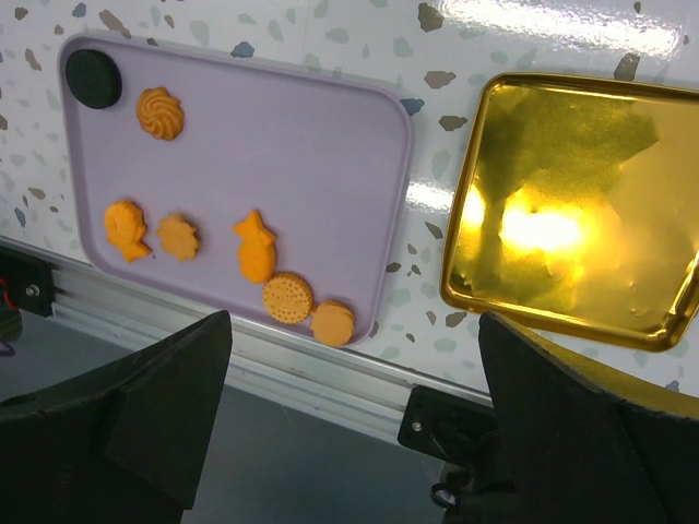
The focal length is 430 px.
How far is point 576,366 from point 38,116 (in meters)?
0.490

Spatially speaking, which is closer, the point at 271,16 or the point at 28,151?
the point at 271,16

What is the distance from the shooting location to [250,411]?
0.464 m

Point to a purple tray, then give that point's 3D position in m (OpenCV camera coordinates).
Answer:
[328, 164], at (-0.024, -0.082, 0.337)

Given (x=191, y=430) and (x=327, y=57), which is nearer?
(x=191, y=430)

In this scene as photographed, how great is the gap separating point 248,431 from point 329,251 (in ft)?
0.804

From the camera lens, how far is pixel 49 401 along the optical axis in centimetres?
7.3

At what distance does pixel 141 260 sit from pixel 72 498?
0.401m

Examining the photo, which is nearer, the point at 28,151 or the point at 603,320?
the point at 603,320

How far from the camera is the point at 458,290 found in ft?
1.141

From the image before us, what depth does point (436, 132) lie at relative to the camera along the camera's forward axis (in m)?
0.309

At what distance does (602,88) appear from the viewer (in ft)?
0.883

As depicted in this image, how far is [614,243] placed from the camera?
0.303 m

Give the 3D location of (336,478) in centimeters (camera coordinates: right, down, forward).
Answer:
(-2.3, 22.9, 46.6)

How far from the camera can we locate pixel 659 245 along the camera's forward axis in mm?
296

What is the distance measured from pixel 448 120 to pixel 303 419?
1.059 ft

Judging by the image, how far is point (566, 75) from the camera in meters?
0.267

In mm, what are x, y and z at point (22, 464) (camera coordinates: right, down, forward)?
(-45, 26, 57)
